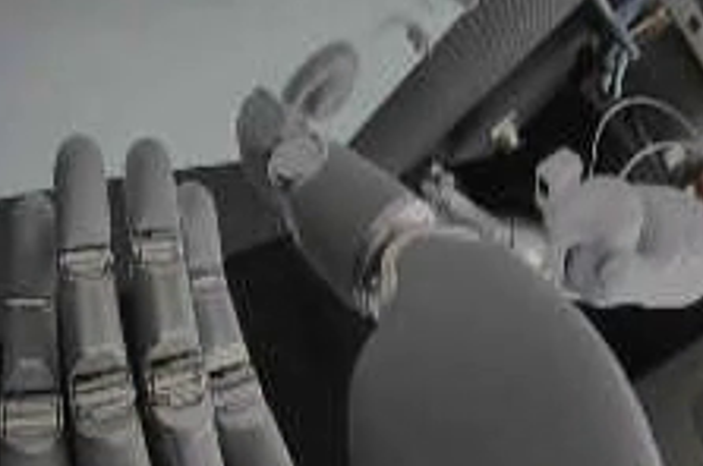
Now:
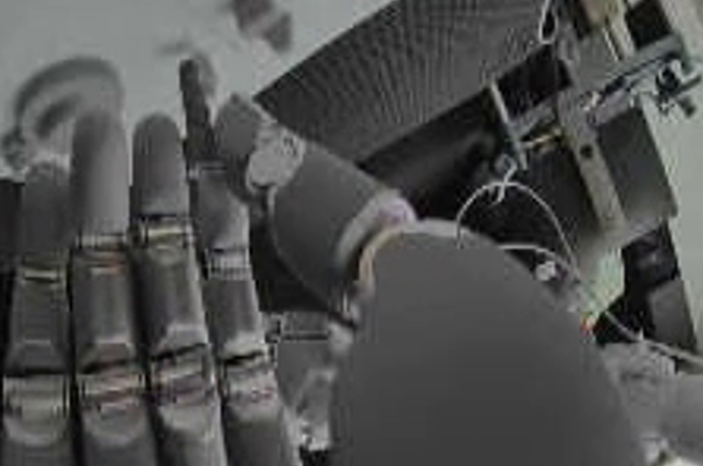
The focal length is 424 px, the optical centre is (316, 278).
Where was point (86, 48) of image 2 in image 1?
[336, 36]
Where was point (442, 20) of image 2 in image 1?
out of view
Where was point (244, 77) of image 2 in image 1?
[429, 34]
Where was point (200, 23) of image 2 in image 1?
out of view
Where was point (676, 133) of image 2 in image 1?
out of view
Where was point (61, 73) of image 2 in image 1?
[320, 58]
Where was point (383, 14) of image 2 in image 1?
out of view
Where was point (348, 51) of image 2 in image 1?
out of view
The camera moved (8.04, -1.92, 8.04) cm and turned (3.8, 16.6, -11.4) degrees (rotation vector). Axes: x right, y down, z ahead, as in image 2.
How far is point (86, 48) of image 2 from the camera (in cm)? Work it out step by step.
Same point in image 1: (336, 36)
Lens distortion: too large to triangulate
Depth ≈ 18.6 cm
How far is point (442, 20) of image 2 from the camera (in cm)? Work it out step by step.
Same point in image 1: out of view, so can't triangulate
Depth ≈ 37.3 cm
